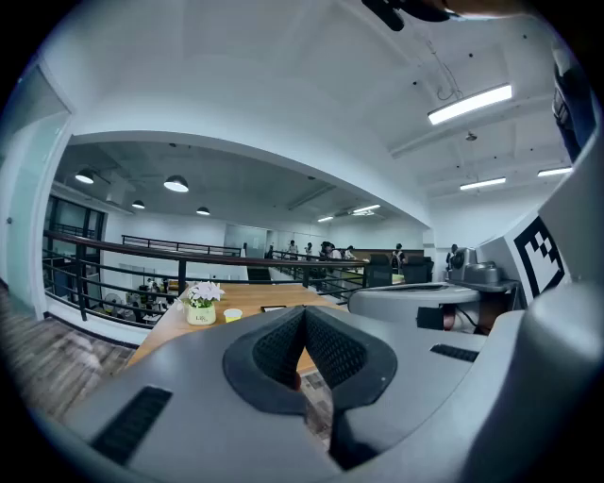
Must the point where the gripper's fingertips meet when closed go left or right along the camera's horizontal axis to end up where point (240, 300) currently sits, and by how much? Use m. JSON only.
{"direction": "left", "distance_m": 0.399}

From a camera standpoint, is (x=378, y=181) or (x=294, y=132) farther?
(x=378, y=181)

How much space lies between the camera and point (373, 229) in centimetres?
585.9

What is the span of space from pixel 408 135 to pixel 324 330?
3.767 m

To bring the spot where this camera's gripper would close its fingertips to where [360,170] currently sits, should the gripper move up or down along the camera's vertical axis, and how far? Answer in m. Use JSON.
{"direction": "up", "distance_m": 1.214}

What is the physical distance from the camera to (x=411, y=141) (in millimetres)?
2269

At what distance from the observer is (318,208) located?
6.334 meters

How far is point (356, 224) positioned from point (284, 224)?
323.4 cm

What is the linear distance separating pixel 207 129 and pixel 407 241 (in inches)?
249.89

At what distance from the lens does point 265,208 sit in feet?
19.393

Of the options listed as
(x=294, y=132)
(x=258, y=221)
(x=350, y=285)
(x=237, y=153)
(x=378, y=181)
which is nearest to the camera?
(x=237, y=153)

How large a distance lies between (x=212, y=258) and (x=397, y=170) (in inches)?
160.94

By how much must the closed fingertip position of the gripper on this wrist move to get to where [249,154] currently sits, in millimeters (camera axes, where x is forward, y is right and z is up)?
(1335, -610, 1023)

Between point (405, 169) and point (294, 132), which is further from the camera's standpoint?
point (405, 169)

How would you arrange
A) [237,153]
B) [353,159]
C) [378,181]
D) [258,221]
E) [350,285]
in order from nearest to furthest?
[237,153] < [353,159] < [378,181] < [350,285] < [258,221]

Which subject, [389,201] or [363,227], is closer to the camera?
[389,201]

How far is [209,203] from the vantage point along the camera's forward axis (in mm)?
4960

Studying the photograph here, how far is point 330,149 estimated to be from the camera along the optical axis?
74.60 inches

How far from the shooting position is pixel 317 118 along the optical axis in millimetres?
1839

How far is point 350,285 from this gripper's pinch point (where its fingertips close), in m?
3.056

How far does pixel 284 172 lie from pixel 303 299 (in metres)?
3.853

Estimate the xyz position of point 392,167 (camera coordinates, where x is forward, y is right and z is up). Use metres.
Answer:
(2.807, 2.094, 1.663)

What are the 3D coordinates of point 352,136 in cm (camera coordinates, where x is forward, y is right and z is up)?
(219.9, 91.6, 186.9)

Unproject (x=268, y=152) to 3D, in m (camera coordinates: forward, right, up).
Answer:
(1.423, -0.374, 0.960)

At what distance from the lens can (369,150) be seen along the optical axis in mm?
2411

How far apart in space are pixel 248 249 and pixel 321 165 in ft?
17.119

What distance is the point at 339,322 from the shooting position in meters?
0.080
